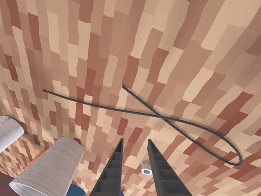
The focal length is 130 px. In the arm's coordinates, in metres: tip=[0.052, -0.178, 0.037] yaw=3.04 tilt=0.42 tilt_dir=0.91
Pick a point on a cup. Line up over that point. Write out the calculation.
Cup: pixel (50, 170)
Going straight down, the gripper lands at: (142, 115)
Error right in the image ≈ -0.122 m
Error up in the image ≈ -0.089 m
Image right, in the arm's axes = (cos(yaw), sin(yaw)) = (cos(3.04), sin(3.04)) = (-0.995, 0.101)
Image up, in the arm's axes = (-sin(yaw), cos(yaw)) = (-0.101, -0.995)
Move = error right * image right + error up * image up = -0.122 * (-0.995, 0.101) + (-0.089) * (-0.101, -0.995) = (0.130, 0.076) m
Target = tip + move = (0.052, -0.178) + (0.130, 0.076) = (0.182, -0.102) m
Distance to move = sqrt(0.130^2 + 0.076^2) = 0.151 m
Lined up before moving (within 0.02 m)? 0.151 >= 0.02, so no
